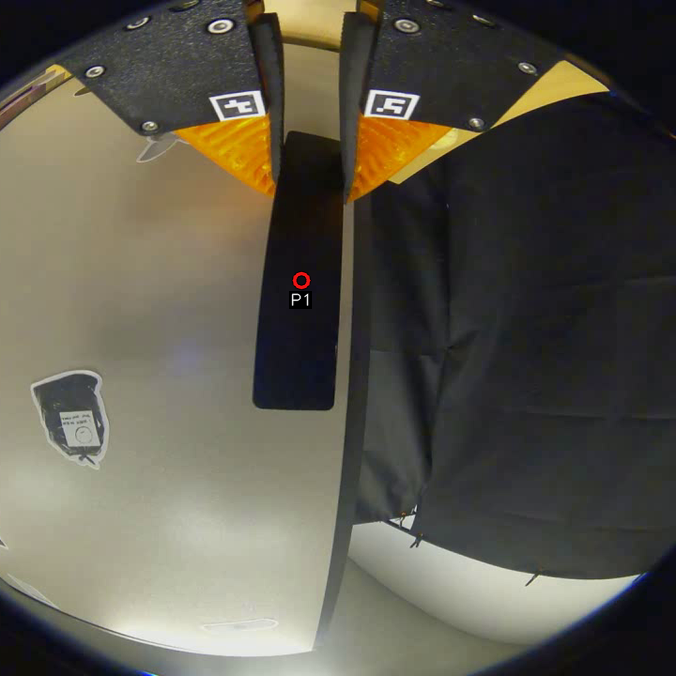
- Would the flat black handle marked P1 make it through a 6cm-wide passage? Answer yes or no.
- yes
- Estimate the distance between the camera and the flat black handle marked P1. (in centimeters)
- 11.8cm
